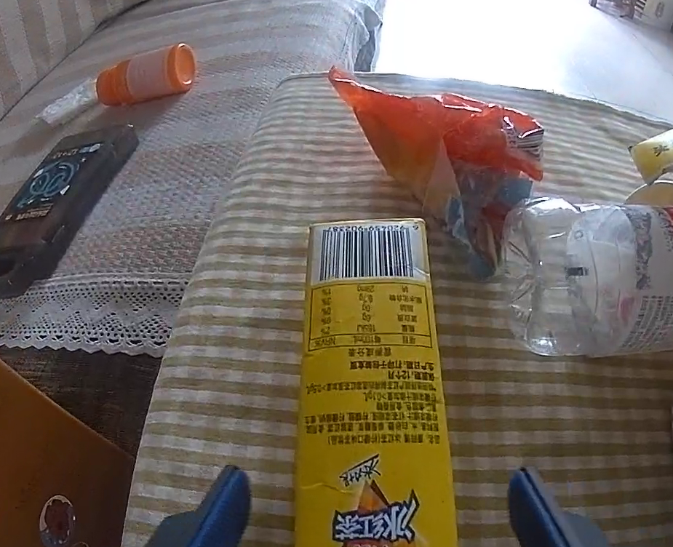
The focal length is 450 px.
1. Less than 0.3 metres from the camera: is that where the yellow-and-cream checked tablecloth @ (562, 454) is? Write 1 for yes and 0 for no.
1
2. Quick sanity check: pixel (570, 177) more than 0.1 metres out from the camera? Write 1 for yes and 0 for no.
1
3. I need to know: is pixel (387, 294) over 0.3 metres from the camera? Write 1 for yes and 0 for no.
0
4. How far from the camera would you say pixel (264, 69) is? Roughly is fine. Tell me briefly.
0.49 metres or so.
